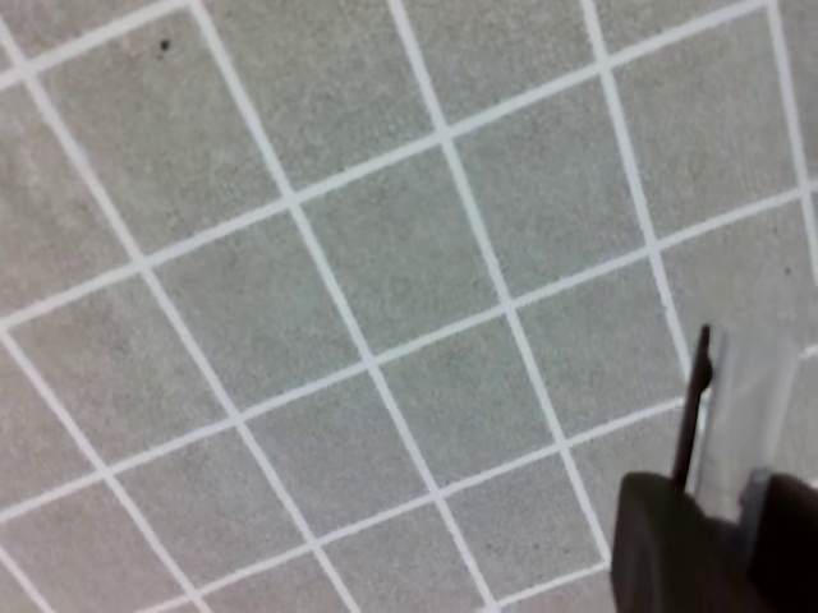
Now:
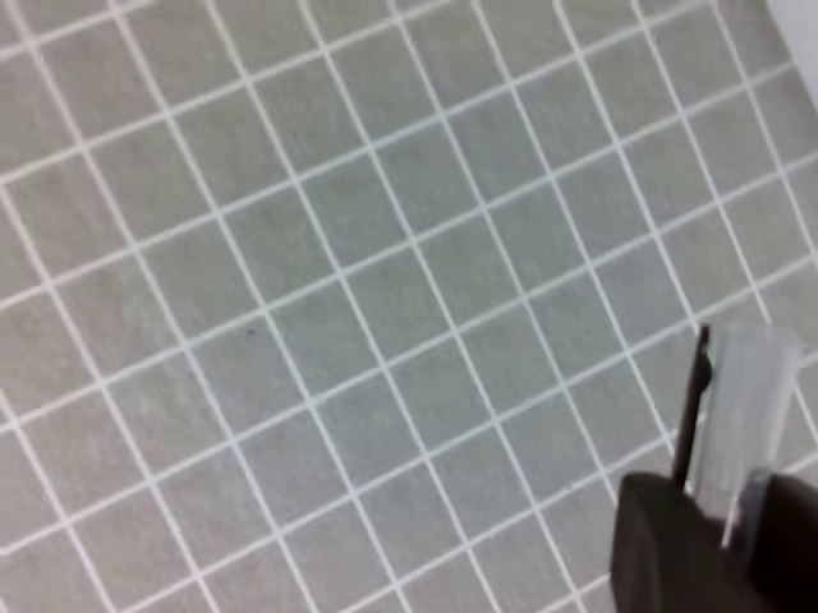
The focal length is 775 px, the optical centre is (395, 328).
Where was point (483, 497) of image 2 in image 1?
[603, 376]
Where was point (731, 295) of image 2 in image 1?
out of view
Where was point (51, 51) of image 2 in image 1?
out of view
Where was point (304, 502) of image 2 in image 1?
[283, 372]
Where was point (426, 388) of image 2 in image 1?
[524, 182]
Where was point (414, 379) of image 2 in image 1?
[503, 164]
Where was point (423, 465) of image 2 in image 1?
[502, 321]
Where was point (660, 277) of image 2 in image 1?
out of view
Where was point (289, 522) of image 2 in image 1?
[257, 402]
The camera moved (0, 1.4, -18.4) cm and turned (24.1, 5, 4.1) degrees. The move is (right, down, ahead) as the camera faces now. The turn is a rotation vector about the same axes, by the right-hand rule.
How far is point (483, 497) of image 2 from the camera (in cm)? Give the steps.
In image 1: (603, 376)
Lens distortion: small
With the camera's turn undone = (603, 376) rotated by (-24.1, -5, -4.1) degrees = (567, 714)
Parallax in y = 714 − 497 = 217 px
Pixels from centre = 714 − 328 = 386 px
Depth = (focal length × move down − pixels from centre × move ahead) ÷ parallax = (775 × 1.4 − 386 × (-18.4)) ÷ 217 = (1085 − (-7102.4)) ÷ 217 = 8187.4 ÷ 217 = 37.7 cm
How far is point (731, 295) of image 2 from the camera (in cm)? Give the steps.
In image 1: out of view, so can't triangulate
Depth ≈ 40.3 cm
